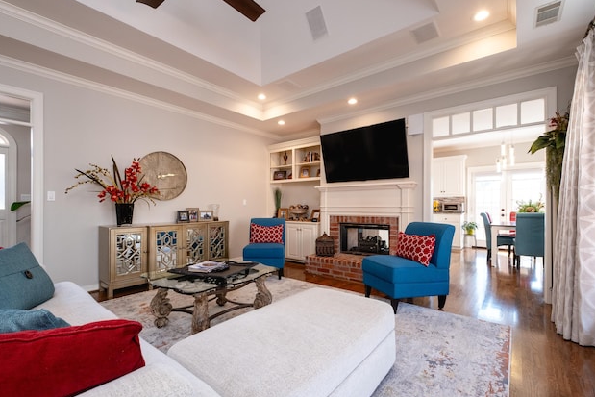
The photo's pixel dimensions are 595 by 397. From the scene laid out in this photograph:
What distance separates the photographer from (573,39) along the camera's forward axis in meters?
2.61

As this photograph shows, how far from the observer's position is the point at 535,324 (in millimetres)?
2520

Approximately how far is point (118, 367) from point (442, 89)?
4.34 metres

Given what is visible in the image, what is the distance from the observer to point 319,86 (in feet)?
13.9

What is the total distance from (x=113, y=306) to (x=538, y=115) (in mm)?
6258

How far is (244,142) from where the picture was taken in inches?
217

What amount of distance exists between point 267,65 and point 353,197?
2.46 meters

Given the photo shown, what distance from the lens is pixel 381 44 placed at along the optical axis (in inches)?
127

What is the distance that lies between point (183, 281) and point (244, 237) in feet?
9.85

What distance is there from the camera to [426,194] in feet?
12.9

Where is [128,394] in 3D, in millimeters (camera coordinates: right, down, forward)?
(-421, 489, 697)

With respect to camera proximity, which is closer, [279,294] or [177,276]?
[177,276]

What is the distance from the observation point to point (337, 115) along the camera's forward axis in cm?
480

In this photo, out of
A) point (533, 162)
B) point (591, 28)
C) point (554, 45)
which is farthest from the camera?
point (533, 162)

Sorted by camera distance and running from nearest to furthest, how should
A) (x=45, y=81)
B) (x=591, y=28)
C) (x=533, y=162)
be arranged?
(x=591, y=28)
(x=45, y=81)
(x=533, y=162)

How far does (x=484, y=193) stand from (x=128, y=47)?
812 centimetres

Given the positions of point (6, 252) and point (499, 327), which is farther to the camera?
point (499, 327)

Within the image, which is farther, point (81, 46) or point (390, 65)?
point (390, 65)

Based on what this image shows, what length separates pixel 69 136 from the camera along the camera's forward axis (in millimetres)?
3393

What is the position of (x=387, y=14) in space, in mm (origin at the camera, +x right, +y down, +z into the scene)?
(972, -1974, 2940)

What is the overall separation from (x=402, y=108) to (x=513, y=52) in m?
1.49

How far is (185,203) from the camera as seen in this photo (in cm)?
454

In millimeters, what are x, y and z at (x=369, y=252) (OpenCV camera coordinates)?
(1196, 890, 4566)
